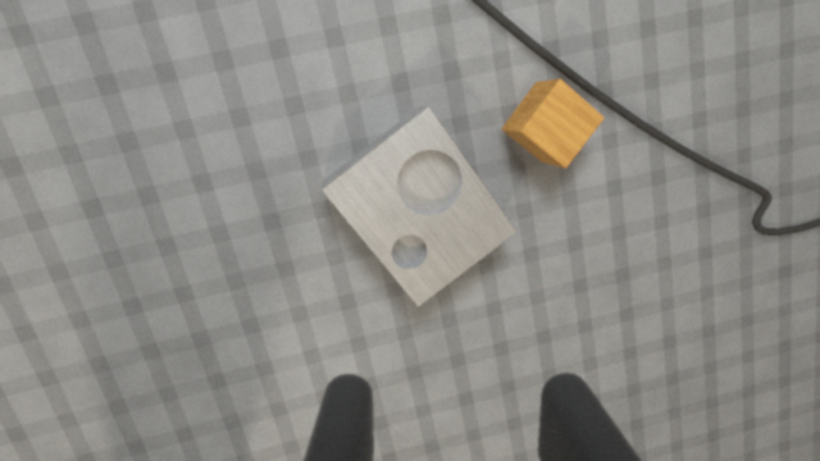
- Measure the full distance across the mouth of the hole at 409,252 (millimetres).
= 24
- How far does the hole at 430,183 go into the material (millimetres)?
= 10
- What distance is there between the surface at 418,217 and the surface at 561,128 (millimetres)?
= 108
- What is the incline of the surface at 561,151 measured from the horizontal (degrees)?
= 1
